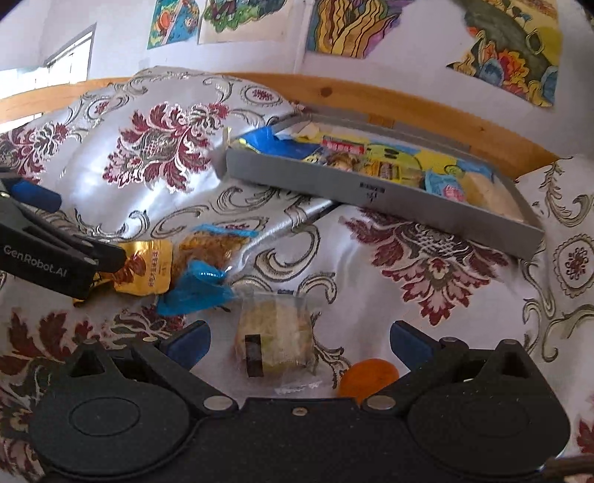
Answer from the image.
Seen from the camera, the surface at (148, 266) lies at a depth of 211 millimetres.
Relative to the camera, the surface at (89, 211) sits at a depth of 228 millimetres.
The surface at (108, 148) has a depth from the camera of 261 millimetres.
The segment joining the surface at (488, 94) and the surface at (89, 211) has a length of 647 millimetres.
